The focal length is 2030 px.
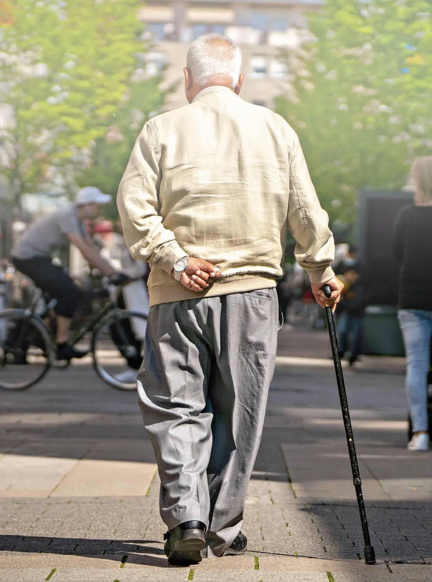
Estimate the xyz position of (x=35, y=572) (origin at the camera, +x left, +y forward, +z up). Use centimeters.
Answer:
(59, 668, -93)

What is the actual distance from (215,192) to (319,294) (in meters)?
0.82

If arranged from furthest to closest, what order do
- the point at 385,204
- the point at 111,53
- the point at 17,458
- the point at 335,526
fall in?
the point at 111,53 > the point at 385,204 > the point at 17,458 > the point at 335,526

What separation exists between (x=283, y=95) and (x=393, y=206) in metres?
41.6

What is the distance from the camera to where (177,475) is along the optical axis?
6.90 metres

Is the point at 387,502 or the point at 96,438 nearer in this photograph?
the point at 387,502

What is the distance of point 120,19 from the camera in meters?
57.2

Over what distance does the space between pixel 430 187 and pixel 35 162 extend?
42.0 metres

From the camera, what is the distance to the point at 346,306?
96.8 feet

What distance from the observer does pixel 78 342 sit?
63.9 feet

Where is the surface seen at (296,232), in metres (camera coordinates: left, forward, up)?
(-0.30, 7.50, 0.22)

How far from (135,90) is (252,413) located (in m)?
51.9

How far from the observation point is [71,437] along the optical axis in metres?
13.6

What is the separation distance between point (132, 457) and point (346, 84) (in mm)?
45535

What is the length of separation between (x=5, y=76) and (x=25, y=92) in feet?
2.19

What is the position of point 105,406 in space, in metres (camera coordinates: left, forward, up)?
(0.94, 17.19, -0.98)

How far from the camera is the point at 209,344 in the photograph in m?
7.19

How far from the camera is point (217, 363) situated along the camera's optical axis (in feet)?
23.6

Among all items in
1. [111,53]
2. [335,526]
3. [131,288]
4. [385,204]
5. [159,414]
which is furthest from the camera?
[111,53]

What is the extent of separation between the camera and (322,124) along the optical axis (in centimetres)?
6287

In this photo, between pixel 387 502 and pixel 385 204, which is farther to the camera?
pixel 385 204

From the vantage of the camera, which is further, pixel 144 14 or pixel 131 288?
pixel 144 14

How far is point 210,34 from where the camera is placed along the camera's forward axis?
754 cm
